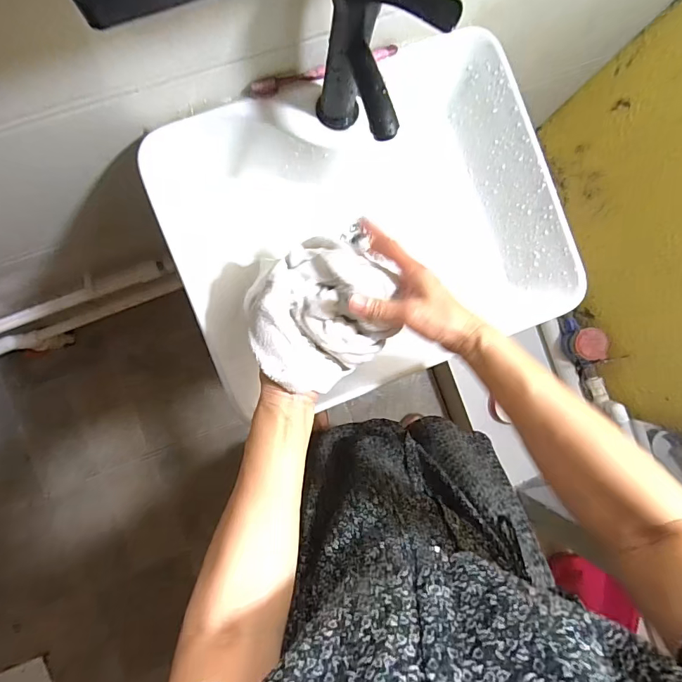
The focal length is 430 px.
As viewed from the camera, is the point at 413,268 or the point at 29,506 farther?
the point at 29,506

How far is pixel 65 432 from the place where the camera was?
49.62 inches

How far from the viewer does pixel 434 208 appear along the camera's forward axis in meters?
0.695

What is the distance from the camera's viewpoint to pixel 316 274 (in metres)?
0.461

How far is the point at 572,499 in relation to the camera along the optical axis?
36.8cm

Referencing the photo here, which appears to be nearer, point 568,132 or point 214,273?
point 214,273

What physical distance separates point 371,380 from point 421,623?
0.292 m

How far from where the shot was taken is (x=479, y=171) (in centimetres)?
62.6

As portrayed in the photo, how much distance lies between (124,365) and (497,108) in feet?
3.922

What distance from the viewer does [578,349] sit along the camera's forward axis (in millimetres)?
1121

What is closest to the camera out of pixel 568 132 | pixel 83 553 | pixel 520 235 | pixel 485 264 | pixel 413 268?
pixel 413 268

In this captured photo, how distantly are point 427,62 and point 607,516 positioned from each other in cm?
59.9

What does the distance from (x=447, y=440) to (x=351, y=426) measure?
22.2 cm

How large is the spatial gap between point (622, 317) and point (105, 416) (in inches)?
56.96

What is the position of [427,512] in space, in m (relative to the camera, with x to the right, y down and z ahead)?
(0.106, 0.210, 0.527)

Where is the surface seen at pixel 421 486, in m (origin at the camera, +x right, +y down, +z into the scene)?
(0.127, 0.230, 0.682)

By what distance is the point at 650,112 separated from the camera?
32.07 inches

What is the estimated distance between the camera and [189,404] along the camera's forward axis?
4.483 feet

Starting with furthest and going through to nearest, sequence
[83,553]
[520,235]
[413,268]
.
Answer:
1. [83,553]
2. [520,235]
3. [413,268]

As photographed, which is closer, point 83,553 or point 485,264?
point 485,264

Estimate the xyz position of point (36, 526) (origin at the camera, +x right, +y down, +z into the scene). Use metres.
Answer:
(-0.888, 0.540, 1.261)

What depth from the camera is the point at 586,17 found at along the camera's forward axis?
0.726 meters

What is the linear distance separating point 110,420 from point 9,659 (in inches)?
29.74
